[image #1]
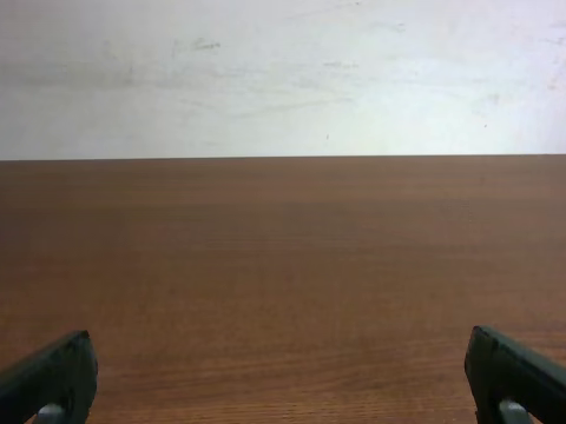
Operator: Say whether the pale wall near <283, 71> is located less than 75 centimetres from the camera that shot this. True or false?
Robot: True
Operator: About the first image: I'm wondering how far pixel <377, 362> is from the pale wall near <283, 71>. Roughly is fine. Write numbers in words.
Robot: Forty-three centimetres
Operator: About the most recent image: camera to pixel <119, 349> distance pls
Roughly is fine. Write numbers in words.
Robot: Thirty centimetres
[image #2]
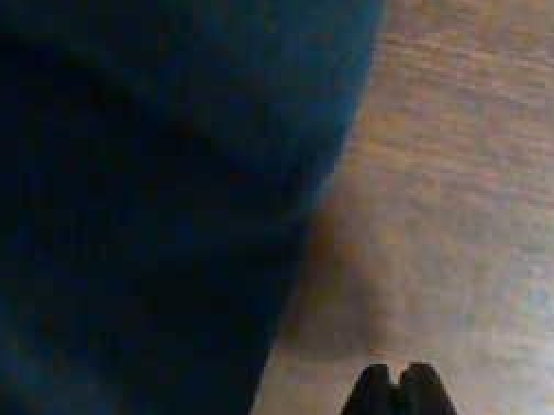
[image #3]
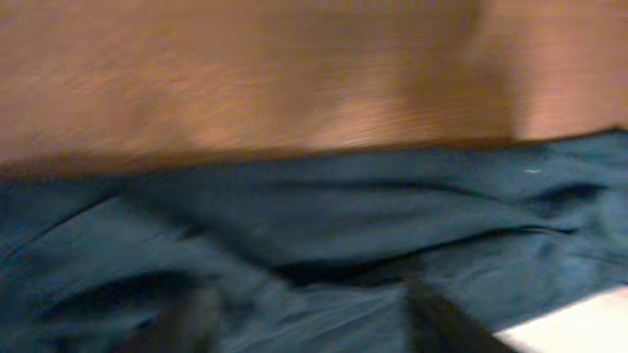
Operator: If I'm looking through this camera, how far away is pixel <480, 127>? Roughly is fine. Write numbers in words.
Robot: Twenty-three centimetres
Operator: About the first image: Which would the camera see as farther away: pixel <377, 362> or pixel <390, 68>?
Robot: Pixel <390, 68>
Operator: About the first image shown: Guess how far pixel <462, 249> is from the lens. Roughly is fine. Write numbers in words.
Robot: Forty-three centimetres
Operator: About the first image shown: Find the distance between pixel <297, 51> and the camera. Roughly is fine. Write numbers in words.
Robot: Fifty-five centimetres
